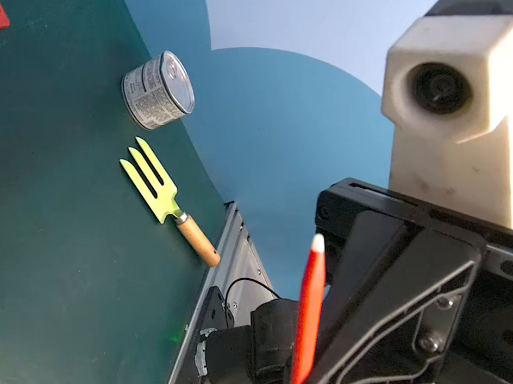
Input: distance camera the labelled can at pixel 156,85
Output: I'd say 42 cm.
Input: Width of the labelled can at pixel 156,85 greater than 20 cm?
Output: No.
